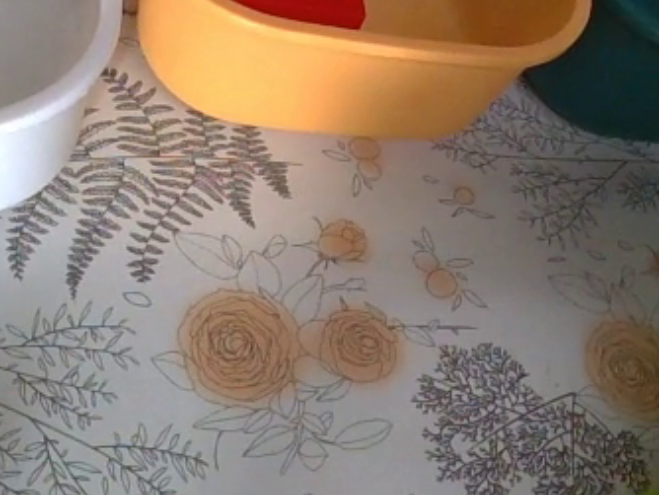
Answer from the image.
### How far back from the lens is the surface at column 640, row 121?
332mm

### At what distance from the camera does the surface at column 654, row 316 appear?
308mm

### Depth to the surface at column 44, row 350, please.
225mm

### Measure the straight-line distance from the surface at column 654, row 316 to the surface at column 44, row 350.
226mm

